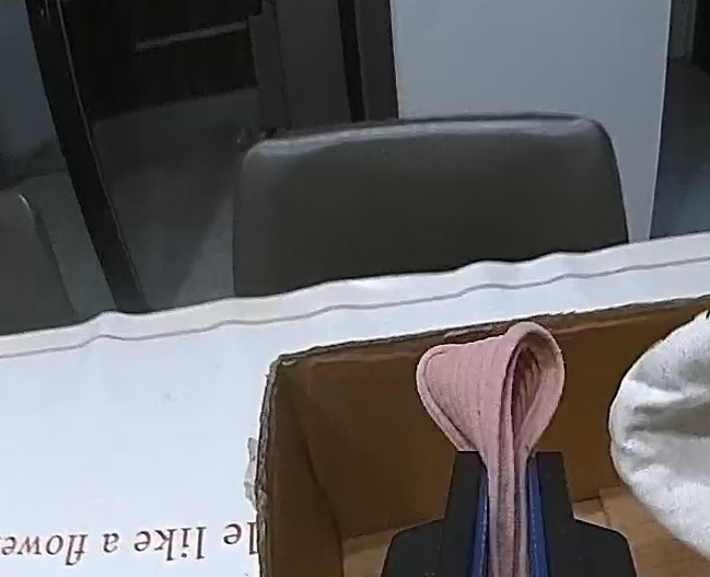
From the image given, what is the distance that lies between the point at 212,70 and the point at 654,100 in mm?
2340

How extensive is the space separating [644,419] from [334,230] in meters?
0.52

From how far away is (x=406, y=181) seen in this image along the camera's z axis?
1.994ft

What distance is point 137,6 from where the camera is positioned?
2946mm

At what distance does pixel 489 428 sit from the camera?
11.5cm

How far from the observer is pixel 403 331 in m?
0.54

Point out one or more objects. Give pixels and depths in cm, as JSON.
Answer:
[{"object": "folded pink sock", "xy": [499, 423], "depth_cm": 11.5}, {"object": "open cardboard box", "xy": [340, 434], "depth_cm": 32.1}, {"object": "worktop", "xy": [1, 423], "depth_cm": 51.8}]

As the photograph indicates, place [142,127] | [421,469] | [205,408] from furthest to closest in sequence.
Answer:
[142,127], [205,408], [421,469]

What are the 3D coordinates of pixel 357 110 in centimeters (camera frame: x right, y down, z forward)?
(-0.4, -38.0, 141.3)

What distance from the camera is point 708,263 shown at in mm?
548

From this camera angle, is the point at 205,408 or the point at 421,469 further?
the point at 205,408

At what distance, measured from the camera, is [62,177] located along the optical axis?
1558mm

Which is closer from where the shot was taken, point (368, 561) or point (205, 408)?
point (368, 561)

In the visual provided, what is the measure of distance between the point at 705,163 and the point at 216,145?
1961 millimetres

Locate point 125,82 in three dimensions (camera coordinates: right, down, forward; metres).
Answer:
(-1.188, -1.007, 3.141)

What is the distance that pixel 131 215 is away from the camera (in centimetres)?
238.6

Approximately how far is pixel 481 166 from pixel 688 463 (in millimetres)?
505

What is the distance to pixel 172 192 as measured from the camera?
97.86 inches
